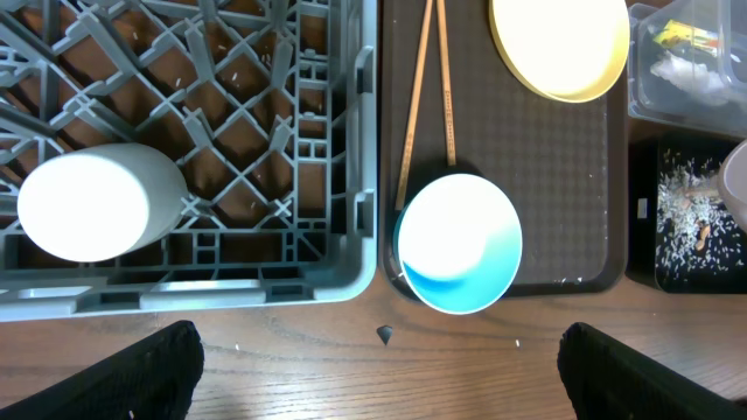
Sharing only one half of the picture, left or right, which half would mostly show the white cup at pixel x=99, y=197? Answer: Left.
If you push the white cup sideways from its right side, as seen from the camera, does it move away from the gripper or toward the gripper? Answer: Away from the gripper.
